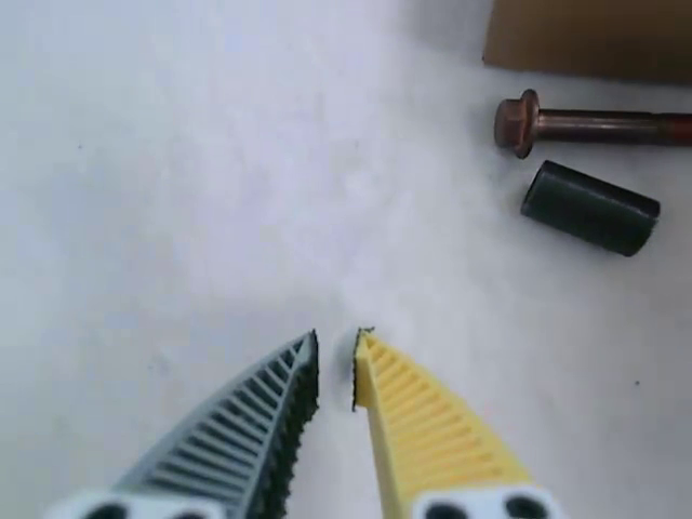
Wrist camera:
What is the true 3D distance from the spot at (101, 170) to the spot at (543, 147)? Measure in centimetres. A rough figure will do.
16 centimetres.

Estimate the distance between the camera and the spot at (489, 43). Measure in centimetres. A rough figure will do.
17 centimetres.

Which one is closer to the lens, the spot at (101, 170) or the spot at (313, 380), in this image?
The spot at (313, 380).

